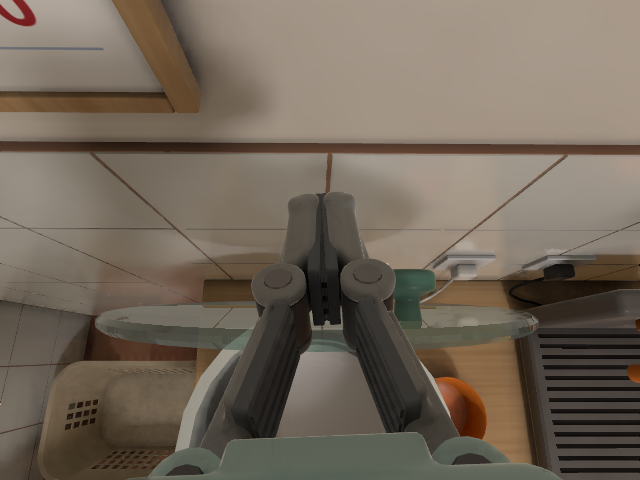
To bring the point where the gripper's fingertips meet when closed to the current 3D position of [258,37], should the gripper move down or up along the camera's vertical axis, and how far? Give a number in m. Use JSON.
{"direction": "up", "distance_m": 0.114}

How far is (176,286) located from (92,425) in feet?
3.19

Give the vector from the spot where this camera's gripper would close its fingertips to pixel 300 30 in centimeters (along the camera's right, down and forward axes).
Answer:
(-1.2, -11.6, 7.0)

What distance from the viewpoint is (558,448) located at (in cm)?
70.0

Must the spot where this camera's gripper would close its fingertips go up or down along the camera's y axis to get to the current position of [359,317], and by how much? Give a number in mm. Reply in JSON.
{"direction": "down", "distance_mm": 19}

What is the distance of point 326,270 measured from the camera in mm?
105

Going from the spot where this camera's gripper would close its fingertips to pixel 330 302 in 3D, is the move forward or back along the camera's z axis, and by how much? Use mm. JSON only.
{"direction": "back", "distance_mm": 24}

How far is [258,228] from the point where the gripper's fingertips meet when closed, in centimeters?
37.4

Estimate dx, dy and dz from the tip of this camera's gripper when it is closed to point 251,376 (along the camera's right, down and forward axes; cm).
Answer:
(-1.6, 2.9, -5.7)

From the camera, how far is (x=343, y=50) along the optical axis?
0.22m

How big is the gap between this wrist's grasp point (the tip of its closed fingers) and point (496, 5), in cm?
15.9

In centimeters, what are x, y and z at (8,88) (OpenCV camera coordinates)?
(-18.3, -8.9, 22.0)

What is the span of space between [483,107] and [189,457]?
0.927 feet

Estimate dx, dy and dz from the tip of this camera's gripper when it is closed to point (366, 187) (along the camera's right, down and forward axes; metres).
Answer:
(0.046, -0.053, 0.240)

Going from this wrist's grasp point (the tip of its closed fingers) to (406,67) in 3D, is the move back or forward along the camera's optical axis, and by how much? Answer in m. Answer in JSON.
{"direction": "forward", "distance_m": 0.096}

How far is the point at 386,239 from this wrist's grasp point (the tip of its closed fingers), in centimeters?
42.3

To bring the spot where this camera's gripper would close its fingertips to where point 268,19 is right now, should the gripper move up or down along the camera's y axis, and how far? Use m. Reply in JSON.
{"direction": "up", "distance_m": 0.118}

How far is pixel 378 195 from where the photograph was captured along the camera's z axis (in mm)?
396

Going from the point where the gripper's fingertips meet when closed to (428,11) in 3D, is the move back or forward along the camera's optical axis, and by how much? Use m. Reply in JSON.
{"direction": "forward", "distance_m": 0.058}

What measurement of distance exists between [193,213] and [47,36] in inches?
10.73
